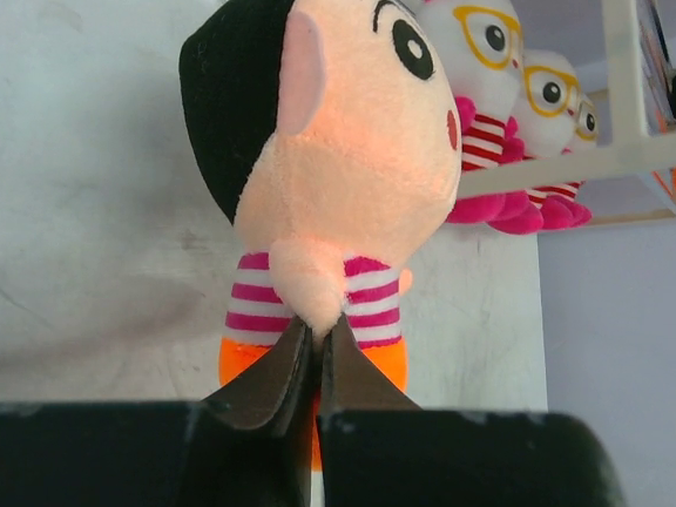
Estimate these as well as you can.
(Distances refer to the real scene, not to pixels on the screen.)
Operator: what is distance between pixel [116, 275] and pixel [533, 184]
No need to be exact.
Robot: Roughly 22 centimeters.
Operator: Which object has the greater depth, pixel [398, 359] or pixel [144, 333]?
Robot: Pixel [144, 333].
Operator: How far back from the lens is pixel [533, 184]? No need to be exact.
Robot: Roughly 26 centimeters.
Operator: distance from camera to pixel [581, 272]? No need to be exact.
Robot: Roughly 75 centimeters.
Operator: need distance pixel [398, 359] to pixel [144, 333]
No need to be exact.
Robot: Roughly 13 centimeters.
